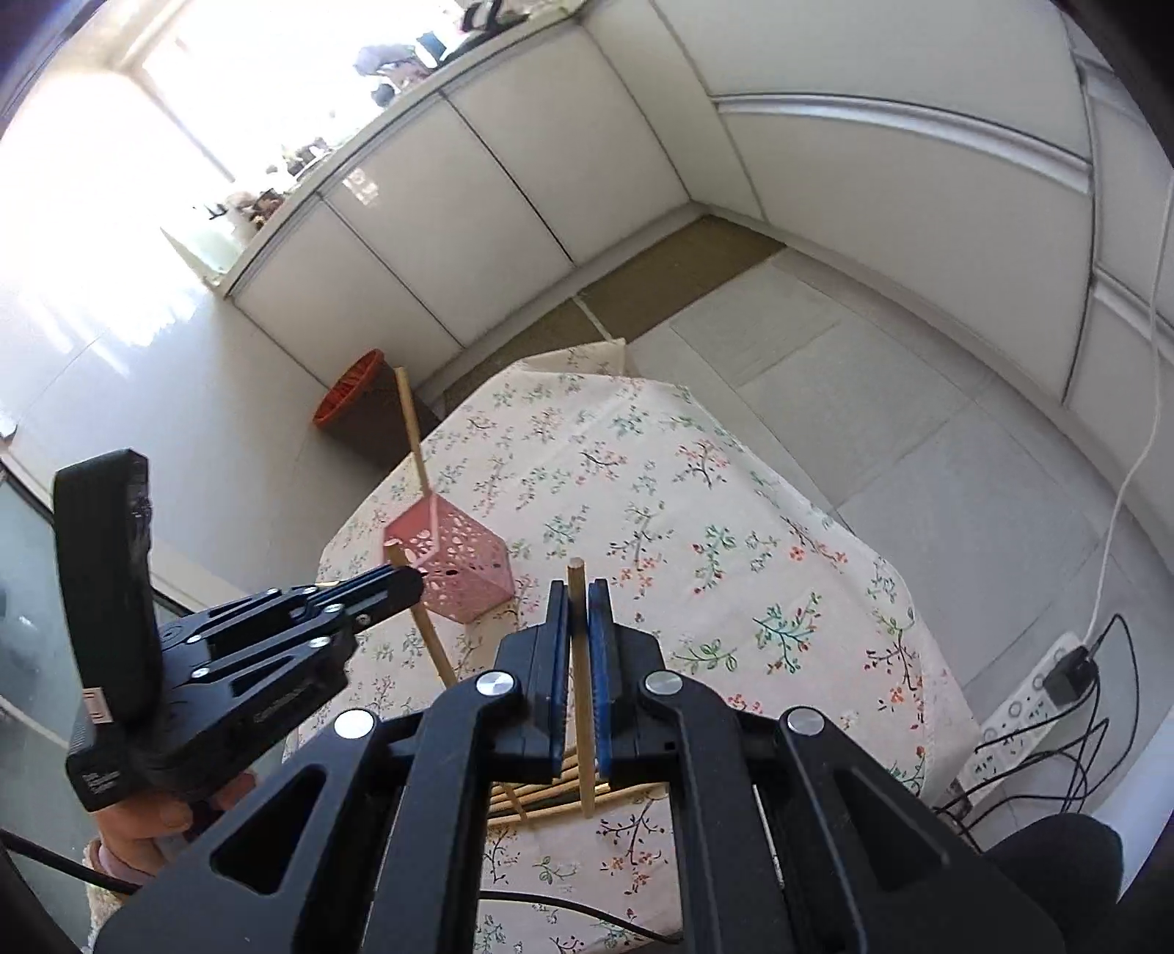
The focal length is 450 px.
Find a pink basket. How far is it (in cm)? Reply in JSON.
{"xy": [462, 561], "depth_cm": 36.0}
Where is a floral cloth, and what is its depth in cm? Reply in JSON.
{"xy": [760, 597], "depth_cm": 28.2}
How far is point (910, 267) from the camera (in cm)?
50.1
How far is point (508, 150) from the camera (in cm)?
91.5
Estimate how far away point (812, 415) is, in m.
0.64
